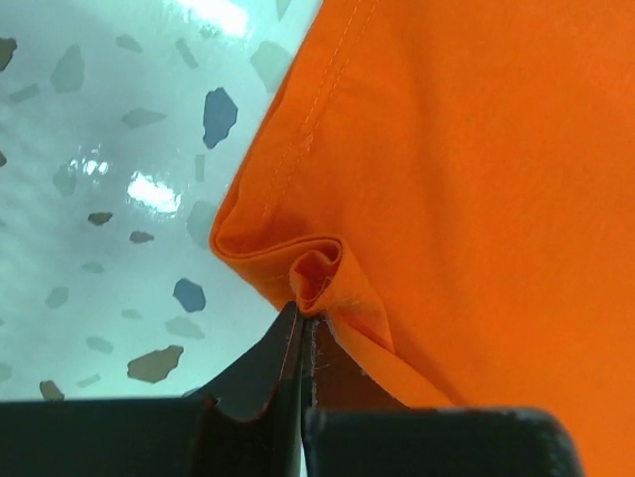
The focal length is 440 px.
The picture puts the spot at (339, 376) at a depth of nine centimetres.
Between the spot at (339, 376) and the spot at (398, 389), the distance is twelve centimetres.
In camera coordinates, the spot at (398, 389) has a depth of nineteen centimetres.
Weighing the spot at (607, 29) against the spot at (631, 309) for camera distance, the nearer is the spot at (607, 29).
